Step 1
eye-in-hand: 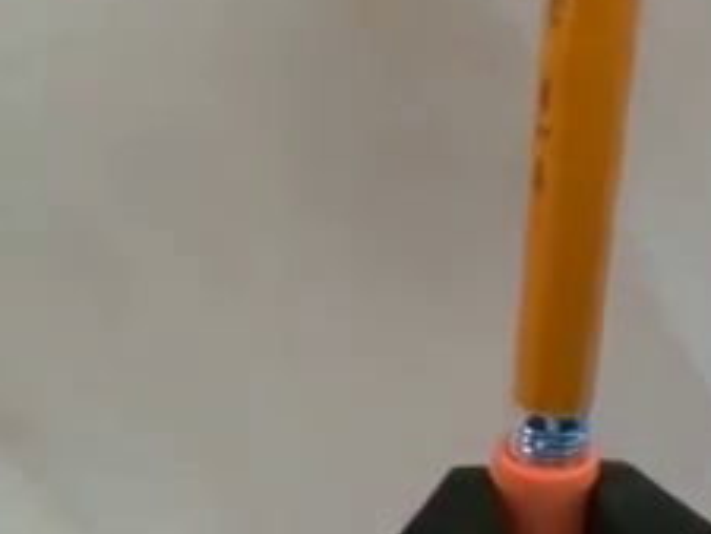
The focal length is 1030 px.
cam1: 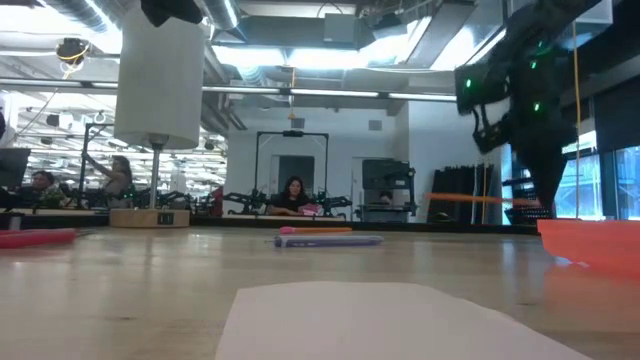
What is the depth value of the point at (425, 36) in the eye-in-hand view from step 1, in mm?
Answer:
Close to 143 mm.
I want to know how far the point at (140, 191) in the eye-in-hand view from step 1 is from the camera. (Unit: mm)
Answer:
The camera is 151 mm from the point at (140, 191) in the eye-in-hand view from step 1.
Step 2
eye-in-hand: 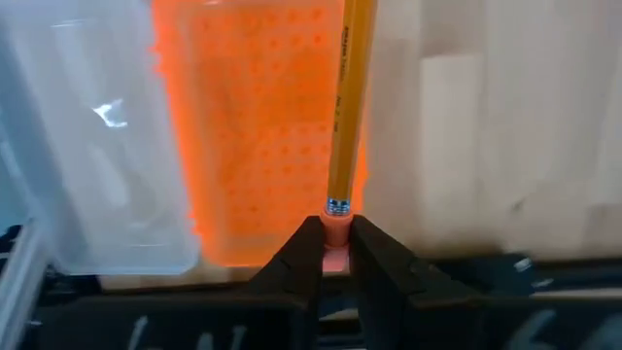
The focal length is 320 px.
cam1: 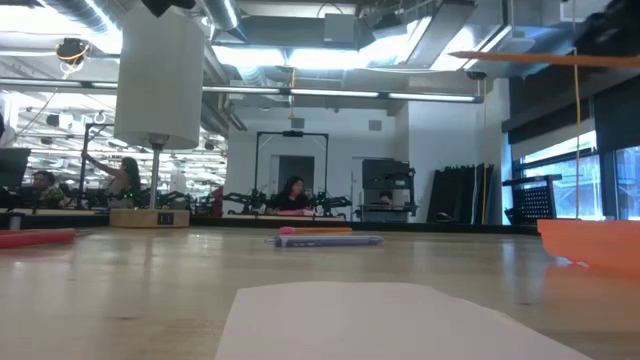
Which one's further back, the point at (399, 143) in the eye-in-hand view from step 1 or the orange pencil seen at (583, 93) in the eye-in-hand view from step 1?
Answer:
Farther: the point at (399, 143) in the eye-in-hand view from step 1
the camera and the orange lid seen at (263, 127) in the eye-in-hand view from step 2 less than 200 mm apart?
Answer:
No.
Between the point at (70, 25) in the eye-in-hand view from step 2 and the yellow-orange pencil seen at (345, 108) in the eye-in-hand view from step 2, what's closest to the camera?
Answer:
The closer one is the yellow-orange pencil seen at (345, 108) in the eye-in-hand view from step 2.
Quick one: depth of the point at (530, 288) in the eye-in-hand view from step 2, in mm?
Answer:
The point at (530, 288) in the eye-in-hand view from step 2 sits about 271 mm away.
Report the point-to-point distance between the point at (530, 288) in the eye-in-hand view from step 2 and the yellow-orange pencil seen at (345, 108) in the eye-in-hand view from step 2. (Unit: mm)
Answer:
Around 287 mm, point to point.
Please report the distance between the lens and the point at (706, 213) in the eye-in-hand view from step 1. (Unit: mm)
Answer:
151 mm from the camera.
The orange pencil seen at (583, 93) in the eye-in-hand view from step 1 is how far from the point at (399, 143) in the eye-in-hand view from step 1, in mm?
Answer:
Just about 69 mm.
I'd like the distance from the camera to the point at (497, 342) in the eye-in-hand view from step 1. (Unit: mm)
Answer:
Maybe 158 mm.
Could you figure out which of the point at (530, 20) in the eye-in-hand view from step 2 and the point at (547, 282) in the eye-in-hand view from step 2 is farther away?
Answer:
That's the point at (547, 282) in the eye-in-hand view from step 2.
